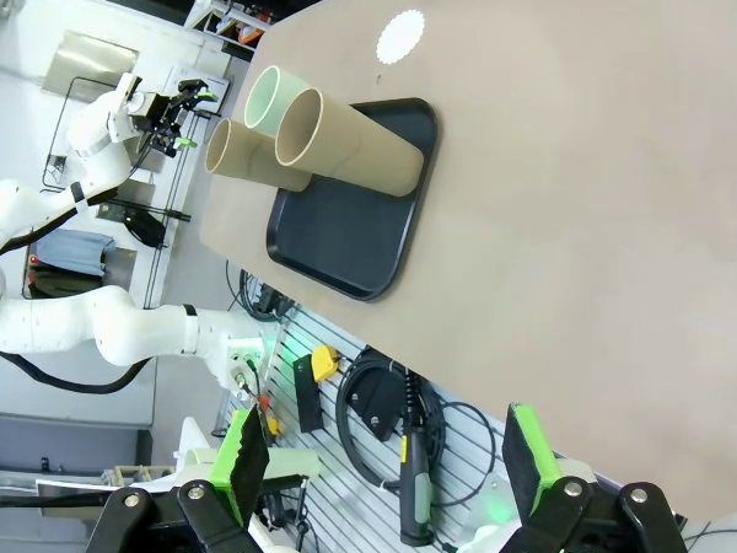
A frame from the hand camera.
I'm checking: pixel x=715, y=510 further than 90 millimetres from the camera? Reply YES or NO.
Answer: YES
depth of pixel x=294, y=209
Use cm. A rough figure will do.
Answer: 72 centimetres
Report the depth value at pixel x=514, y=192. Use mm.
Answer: 415 millimetres
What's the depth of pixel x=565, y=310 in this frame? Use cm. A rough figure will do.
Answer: 36 centimetres
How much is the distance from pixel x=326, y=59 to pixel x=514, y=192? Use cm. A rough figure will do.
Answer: 51 centimetres
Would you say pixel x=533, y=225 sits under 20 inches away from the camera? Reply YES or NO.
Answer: YES
